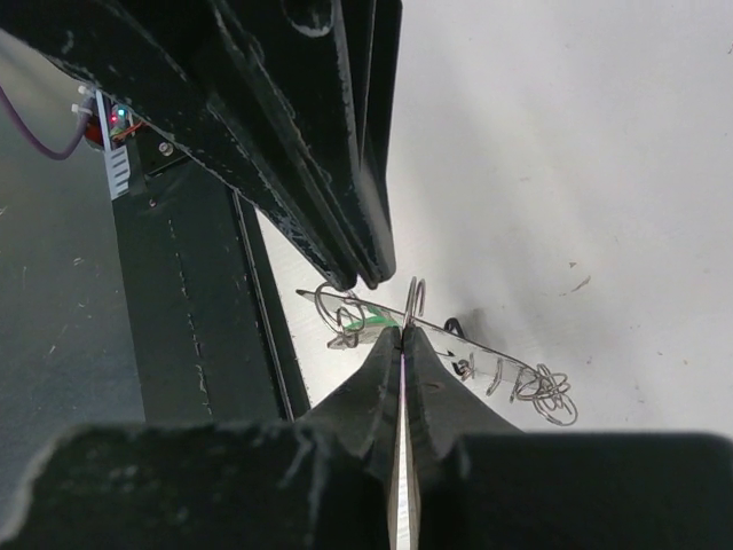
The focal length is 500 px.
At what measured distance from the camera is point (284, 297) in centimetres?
43.8

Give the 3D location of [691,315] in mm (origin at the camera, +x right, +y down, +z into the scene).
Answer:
(225, 28, 323)

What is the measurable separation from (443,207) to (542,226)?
0.264 feet

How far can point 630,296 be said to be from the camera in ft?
1.11

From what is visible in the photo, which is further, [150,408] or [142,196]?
[142,196]

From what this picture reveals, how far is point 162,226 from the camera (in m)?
0.50

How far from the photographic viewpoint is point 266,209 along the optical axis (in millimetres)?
120

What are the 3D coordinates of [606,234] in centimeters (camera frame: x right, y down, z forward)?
(17.9, -3.0, 35.4)

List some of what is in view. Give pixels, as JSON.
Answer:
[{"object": "green key tag", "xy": [354, 332]}, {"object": "small wire ring", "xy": [414, 298]}, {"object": "hoop", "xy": [551, 393]}]

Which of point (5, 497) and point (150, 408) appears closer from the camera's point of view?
point (150, 408)

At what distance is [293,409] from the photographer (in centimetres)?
41.4

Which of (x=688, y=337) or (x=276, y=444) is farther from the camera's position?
(x=688, y=337)

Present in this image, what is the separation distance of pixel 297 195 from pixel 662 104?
0.36m

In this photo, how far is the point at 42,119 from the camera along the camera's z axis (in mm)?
594

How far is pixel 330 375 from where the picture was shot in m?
0.41

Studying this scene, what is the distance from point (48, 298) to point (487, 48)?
493 millimetres

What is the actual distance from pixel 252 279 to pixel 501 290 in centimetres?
22.0

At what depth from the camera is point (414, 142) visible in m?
0.42
